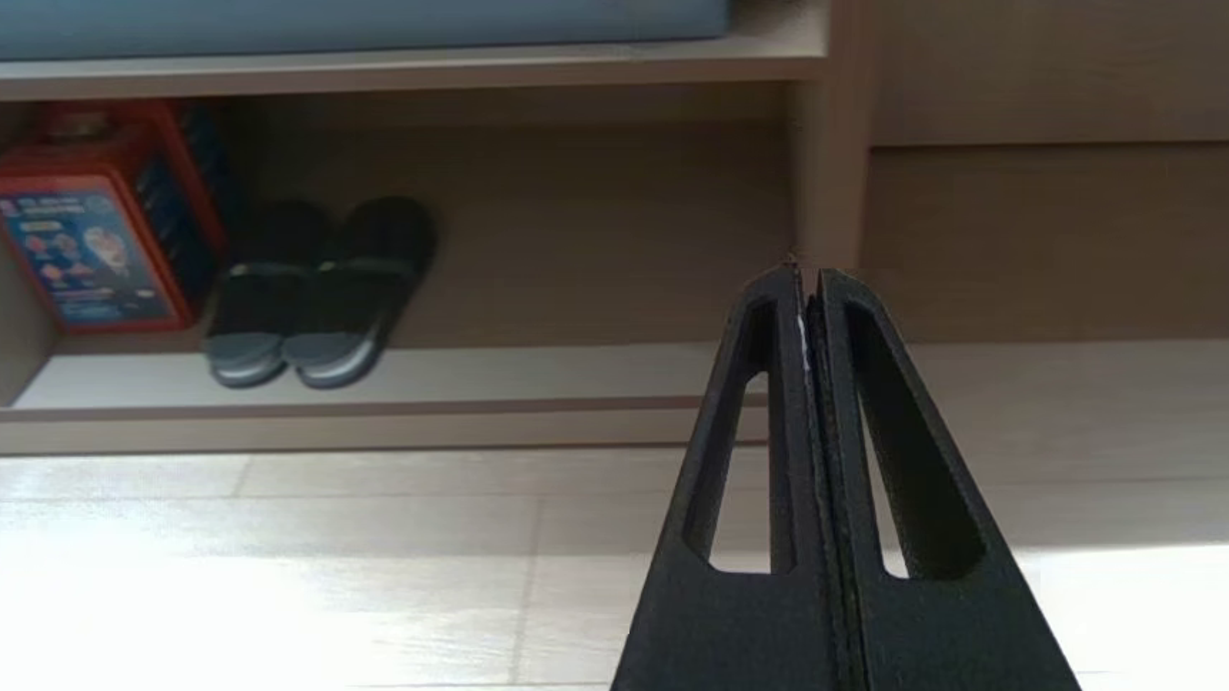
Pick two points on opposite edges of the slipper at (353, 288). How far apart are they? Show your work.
Real size: about 10.1 cm
Endpoints: (320, 270), (399, 314)
Apparent size = sqrt((399 - 320)^2 + (314 - 270)^2) = 90 px
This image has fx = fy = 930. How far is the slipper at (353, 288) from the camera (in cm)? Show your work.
Distance from the camera = focal length * real size / apparent size = 930 * 10.1 / 90 = 104.4 cm
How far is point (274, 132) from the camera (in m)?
1.238
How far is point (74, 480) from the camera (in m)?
0.934
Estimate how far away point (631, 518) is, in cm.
89.4
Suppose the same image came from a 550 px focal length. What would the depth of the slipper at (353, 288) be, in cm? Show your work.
Distance from the camera = focal length * real size / apparent size = 550 * 10.1 / 90 = 61.7 cm
